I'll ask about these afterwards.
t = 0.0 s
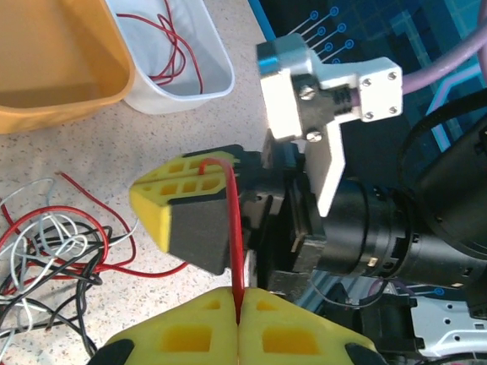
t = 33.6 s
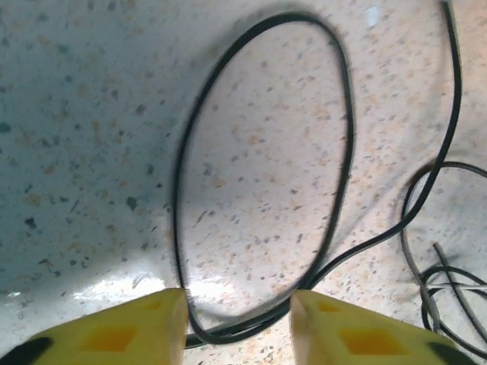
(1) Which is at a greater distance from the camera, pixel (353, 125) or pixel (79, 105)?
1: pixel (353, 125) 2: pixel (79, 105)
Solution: 1
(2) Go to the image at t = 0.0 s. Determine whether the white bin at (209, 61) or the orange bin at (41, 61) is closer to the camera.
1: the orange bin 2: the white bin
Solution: 1
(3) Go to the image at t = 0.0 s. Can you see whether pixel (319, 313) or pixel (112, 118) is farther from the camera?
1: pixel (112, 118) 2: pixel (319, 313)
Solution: 2
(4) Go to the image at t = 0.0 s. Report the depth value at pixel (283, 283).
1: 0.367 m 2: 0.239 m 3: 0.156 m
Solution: 3
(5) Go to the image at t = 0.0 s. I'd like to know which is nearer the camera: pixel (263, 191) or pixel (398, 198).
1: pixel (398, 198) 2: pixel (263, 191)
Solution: 2
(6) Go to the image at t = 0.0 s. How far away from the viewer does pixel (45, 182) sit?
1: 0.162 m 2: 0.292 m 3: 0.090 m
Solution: 2
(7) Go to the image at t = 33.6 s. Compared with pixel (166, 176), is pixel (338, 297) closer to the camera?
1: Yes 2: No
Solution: 2
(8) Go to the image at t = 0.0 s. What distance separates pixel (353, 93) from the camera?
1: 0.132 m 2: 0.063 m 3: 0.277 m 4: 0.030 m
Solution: 1
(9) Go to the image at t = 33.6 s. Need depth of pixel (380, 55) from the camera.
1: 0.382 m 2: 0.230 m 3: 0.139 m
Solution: 3
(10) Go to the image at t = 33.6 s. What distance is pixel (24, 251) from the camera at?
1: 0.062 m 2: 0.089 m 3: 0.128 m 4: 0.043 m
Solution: 2
